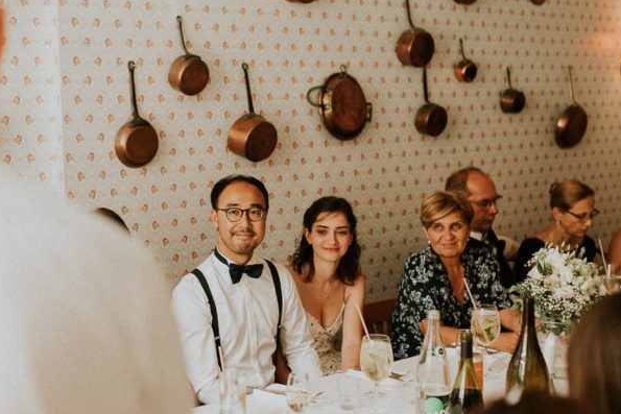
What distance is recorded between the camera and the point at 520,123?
5.27m

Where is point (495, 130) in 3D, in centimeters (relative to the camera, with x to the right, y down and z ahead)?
(108, -45, 511)

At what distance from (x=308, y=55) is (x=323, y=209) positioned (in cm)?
85

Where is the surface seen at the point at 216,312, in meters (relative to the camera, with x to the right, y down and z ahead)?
(-0.37, 0.41, 3.33)

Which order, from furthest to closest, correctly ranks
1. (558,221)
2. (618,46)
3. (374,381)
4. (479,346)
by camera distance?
(618,46) → (558,221) → (479,346) → (374,381)

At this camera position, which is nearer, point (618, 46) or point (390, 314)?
point (390, 314)

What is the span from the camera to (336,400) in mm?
2533

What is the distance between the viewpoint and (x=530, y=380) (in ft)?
8.23

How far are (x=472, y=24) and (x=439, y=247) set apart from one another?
1.66 m

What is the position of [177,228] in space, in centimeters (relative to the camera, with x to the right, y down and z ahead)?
(-58, 10, 371)

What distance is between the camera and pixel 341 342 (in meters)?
3.81

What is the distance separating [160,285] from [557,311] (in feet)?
7.21

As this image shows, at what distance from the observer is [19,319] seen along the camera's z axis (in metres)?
0.77

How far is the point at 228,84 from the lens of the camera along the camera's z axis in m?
3.84

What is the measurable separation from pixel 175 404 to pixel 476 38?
435cm

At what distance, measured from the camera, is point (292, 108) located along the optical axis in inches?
161

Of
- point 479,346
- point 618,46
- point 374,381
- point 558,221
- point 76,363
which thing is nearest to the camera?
point 76,363

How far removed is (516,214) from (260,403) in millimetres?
3199

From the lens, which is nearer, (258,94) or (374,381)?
(374,381)

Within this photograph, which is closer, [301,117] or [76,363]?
[76,363]

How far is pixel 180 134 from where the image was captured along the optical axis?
3688 millimetres

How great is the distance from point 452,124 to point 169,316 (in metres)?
4.15

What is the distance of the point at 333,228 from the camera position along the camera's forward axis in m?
3.71
